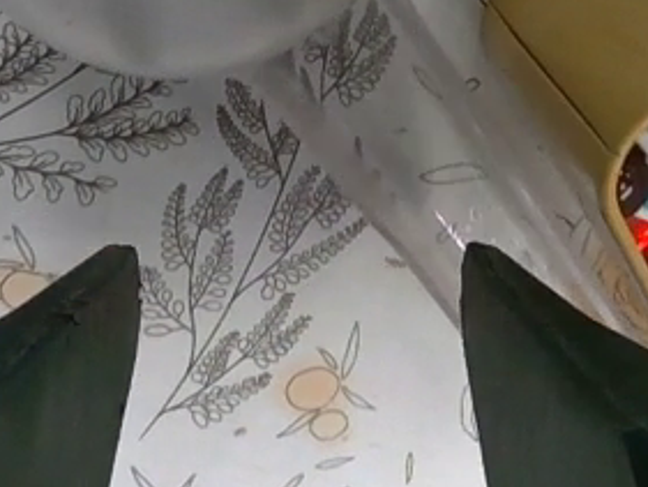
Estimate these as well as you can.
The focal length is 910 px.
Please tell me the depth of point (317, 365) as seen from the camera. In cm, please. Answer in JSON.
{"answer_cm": 18}

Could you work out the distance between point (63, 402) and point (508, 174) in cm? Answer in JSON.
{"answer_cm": 9}

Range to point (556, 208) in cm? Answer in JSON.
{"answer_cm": 17}

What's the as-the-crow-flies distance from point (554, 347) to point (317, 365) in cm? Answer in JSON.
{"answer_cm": 9}

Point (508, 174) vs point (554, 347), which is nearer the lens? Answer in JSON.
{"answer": "point (554, 347)"}

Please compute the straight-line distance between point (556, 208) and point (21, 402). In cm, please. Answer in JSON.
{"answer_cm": 11}

